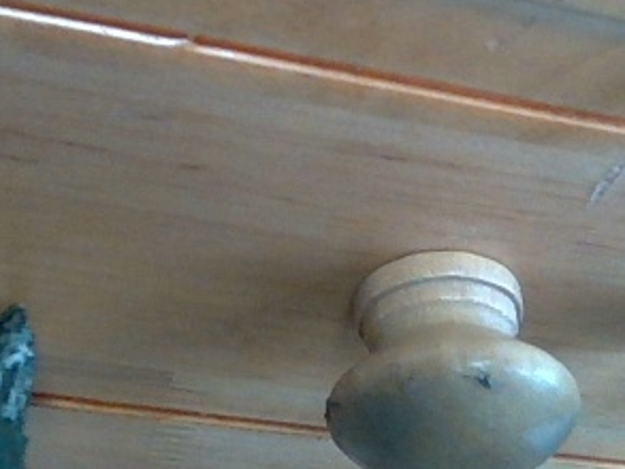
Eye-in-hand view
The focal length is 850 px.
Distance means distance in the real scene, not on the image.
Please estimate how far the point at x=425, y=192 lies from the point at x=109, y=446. 7.3 cm
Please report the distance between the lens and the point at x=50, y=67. 7.0 cm
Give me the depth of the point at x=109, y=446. 13.2 cm
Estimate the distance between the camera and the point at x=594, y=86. 7.3 cm
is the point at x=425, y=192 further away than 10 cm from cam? nope
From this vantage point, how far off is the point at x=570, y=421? 8.8 cm
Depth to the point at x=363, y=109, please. 7.5 cm
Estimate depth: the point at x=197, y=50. 6.9 cm
